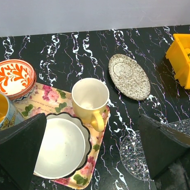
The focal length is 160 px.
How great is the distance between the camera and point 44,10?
1.673 feet

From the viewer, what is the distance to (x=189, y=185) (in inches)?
2.84

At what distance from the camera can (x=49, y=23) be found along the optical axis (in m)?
0.550

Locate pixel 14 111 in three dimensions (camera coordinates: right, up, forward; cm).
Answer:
(-15.9, -3.2, 31.3)

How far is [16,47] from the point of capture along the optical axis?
53.3 cm

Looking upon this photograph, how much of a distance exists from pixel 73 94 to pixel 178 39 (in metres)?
0.396

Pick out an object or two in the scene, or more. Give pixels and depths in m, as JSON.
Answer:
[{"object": "floral tray", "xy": [49, 102], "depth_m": 0.433}, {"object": "round dish", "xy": [129, 76], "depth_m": 0.503}]

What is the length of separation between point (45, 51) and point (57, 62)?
0.064 m

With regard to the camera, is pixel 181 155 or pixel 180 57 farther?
pixel 180 57

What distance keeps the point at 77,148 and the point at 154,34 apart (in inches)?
21.15

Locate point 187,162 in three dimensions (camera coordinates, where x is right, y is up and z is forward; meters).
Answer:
(0.042, -0.031, 0.072)

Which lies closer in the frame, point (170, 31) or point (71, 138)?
point (71, 138)

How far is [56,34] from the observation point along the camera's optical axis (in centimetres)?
58.1

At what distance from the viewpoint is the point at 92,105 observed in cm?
41.6

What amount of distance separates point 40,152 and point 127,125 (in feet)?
0.741

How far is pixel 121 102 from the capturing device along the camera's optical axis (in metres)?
0.457

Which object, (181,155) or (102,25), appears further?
(102,25)

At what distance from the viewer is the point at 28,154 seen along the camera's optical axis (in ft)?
0.357
